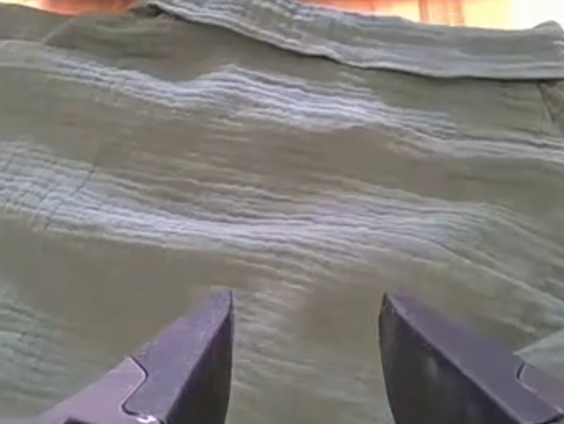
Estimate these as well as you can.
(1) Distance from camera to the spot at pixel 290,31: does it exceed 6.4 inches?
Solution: Yep.
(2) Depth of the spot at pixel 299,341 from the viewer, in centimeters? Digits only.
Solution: 21.3
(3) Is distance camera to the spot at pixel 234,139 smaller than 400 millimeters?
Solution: Yep.
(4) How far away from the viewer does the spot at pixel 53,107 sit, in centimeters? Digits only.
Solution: 27.2
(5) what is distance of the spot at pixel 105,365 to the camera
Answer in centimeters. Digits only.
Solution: 20.7
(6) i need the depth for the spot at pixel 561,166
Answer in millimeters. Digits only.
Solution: 249
